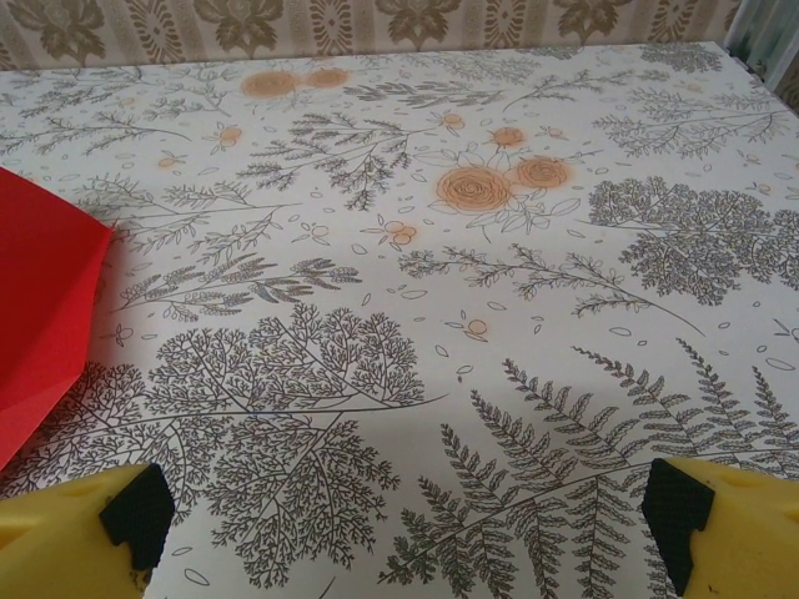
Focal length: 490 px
### What is the lateral distance, with direction, from the gripper tips to the plane at x=38, y=312?
Options: right: 15.3 cm | left: 15.3 cm
left: 15.3 cm

